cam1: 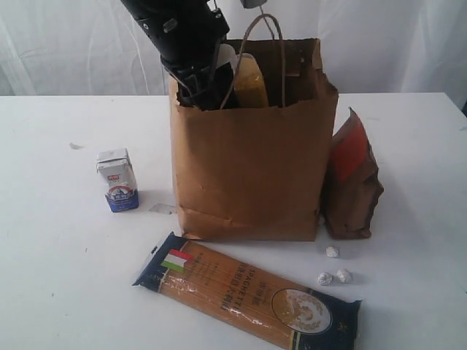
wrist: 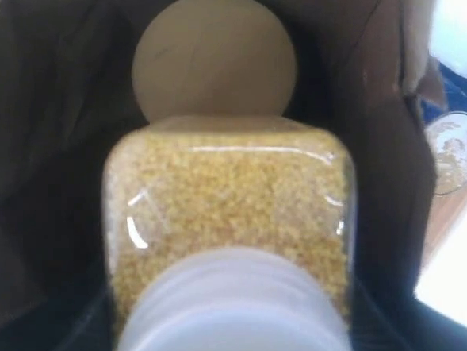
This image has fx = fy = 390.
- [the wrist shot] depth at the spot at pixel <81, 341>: 65 millimeters
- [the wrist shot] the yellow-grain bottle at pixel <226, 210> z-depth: 76 millimeters
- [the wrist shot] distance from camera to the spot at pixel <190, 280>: 68 millimeters
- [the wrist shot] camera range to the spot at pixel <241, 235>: 77 millimeters
